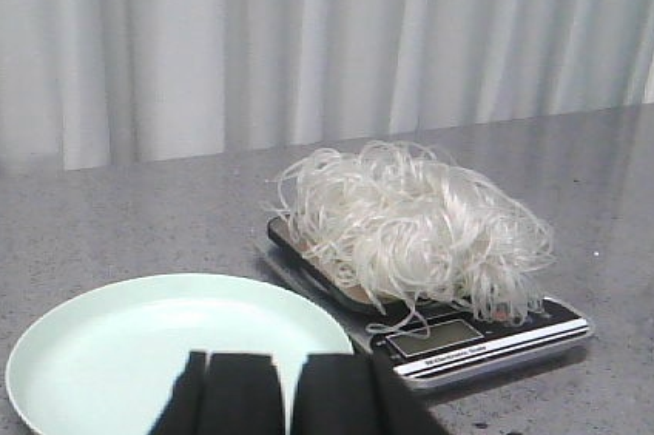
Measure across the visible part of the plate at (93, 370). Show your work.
Actual size ≈ 18.2 cm
Edges: (15, 408), (331, 317)
Apparent size = sqrt((331 - 15)^2 + (408 - 317)^2) = 329 px
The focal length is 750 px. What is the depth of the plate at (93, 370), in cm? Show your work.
Depth = focal length * actual size / apparent size = 750 * 18.2 / 329 = 41.5 cm
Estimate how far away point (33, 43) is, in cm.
70.9
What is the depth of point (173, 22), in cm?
75.4
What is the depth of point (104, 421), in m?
0.383
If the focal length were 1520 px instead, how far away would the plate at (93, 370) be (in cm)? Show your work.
Depth = focal length * actual size / apparent size = 1520 * 18.2 / 329 = 84.1 cm
